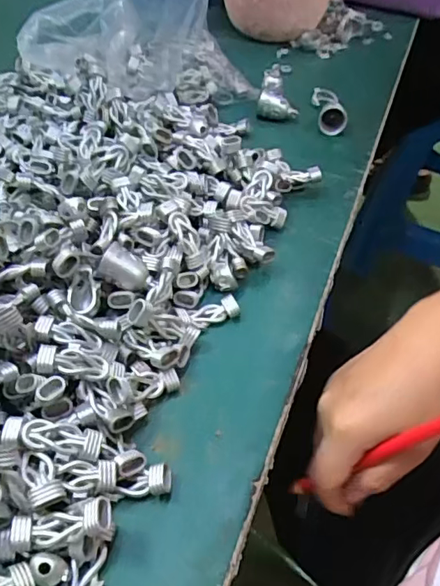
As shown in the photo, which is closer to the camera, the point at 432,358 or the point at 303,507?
the point at 432,358

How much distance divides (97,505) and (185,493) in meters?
0.051

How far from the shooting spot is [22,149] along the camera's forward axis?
1.434 ft

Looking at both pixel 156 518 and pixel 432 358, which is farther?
pixel 432 358

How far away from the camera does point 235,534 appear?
25.0 centimetres

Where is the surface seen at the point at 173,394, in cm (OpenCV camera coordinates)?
(-2.6, 5.9, 30.5)

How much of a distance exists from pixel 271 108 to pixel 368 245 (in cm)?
80.9

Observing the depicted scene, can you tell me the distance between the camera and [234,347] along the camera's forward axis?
33.1 centimetres

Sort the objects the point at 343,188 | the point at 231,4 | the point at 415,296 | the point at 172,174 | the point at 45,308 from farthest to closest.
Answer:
the point at 415,296 → the point at 231,4 → the point at 343,188 → the point at 172,174 → the point at 45,308

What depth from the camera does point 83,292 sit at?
32.4 cm

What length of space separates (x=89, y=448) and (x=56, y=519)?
0.036 meters

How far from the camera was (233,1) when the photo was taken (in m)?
0.625

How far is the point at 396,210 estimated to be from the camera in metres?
1.245

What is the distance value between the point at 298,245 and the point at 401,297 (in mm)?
946

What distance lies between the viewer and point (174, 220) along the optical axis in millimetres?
351

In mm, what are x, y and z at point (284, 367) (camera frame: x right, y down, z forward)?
(39, 46, 322)

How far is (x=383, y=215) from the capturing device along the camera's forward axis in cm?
124.4

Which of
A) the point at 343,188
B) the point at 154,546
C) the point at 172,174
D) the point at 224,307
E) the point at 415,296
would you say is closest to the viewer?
the point at 154,546

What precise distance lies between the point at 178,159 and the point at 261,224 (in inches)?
3.08

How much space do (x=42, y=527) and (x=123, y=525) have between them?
0.125ft

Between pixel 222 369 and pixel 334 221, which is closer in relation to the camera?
pixel 222 369

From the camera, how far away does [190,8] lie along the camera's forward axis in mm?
502

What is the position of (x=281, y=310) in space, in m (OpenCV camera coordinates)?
(0.041, 0.012, 0.357)
